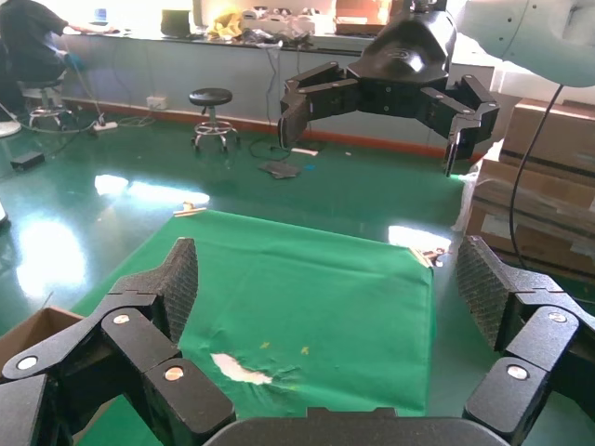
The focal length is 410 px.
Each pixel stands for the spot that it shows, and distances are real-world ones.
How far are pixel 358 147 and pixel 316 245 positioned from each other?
2512mm

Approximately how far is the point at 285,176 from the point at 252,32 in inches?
47.39

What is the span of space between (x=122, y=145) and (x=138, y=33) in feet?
3.37

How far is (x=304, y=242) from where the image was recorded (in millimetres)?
868

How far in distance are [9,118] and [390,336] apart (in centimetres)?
426.2

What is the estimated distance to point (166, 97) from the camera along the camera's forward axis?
11.943ft

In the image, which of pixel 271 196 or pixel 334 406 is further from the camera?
pixel 271 196

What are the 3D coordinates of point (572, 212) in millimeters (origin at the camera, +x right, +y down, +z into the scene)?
(1148, -45, 1662)

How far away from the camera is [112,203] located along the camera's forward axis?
246.7cm

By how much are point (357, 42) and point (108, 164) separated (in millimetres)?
1969

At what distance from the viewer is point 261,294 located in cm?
73.0

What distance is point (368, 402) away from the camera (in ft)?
1.83

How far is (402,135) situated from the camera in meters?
3.14

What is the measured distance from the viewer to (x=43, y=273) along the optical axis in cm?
191.5

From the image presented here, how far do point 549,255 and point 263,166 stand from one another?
73.31 inches

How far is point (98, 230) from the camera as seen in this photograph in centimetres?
221.6

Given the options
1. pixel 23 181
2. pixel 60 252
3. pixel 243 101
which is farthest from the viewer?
pixel 243 101

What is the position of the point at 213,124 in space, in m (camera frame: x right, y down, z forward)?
(-0.675, -0.788, 3.270)

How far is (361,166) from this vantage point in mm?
2943

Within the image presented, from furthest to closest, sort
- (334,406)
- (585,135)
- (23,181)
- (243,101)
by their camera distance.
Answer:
1. (243,101)
2. (23,181)
3. (585,135)
4. (334,406)

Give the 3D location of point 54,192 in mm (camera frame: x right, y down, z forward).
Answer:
(-1531, -190, 2555)

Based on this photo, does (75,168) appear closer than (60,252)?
No

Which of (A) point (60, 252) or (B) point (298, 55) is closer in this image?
(A) point (60, 252)
